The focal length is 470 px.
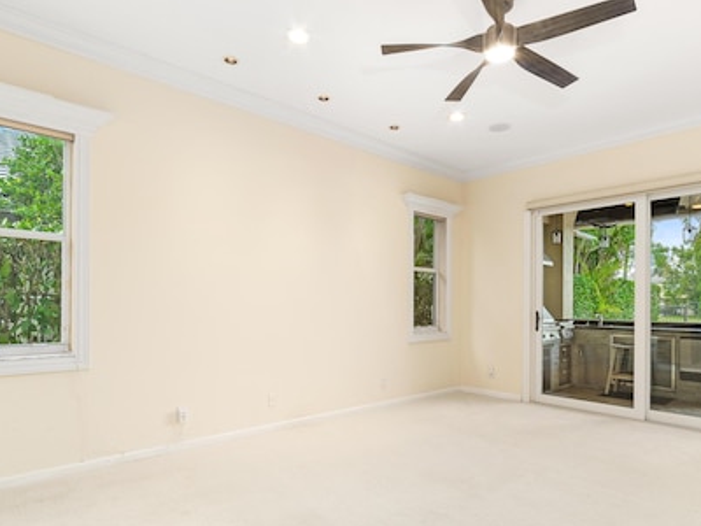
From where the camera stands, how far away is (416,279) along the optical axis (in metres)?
6.03

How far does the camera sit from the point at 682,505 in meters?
2.52

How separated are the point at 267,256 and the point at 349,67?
1776mm

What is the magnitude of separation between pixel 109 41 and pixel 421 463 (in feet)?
12.3

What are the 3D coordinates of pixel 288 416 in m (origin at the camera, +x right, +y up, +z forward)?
(-0.58, -1.49, 4.49)

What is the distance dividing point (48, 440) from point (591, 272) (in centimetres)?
528

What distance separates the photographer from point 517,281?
565 cm

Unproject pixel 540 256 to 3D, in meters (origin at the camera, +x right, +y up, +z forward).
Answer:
(2.34, 0.06, 5.60)

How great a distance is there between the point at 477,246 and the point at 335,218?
7.12 feet

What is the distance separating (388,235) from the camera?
5.54 meters

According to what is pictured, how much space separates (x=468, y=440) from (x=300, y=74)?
333 cm

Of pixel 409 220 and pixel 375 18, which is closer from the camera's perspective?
pixel 375 18

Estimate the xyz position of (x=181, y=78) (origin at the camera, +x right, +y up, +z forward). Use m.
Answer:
(-1.30, 1.43, 3.98)

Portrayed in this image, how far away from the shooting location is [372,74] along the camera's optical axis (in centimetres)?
384

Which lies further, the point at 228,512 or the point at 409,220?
the point at 409,220

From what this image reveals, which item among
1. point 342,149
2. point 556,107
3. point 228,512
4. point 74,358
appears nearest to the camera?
point 228,512

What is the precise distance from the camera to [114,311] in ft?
11.8

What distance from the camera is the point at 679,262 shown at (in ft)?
14.7

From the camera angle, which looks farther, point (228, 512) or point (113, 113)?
point (113, 113)

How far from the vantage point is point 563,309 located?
543 cm

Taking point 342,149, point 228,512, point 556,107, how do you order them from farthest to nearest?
1. point 342,149
2. point 556,107
3. point 228,512

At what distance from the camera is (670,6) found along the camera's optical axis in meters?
2.81

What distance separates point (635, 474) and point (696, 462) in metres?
0.65
